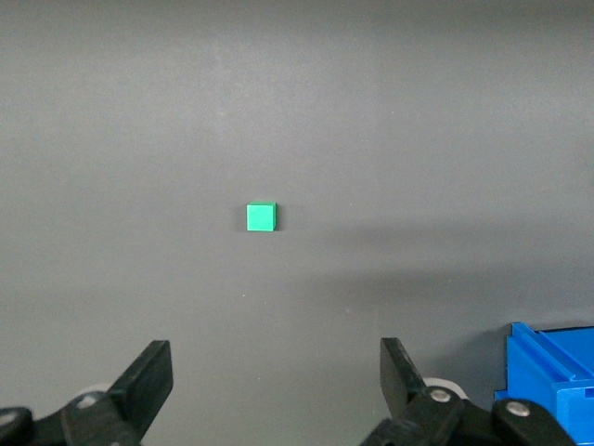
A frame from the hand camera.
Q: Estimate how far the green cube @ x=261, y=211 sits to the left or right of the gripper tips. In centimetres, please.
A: Around 4.2 cm to the left.
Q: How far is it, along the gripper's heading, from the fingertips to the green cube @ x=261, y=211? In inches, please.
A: Approx. 12.8 in.
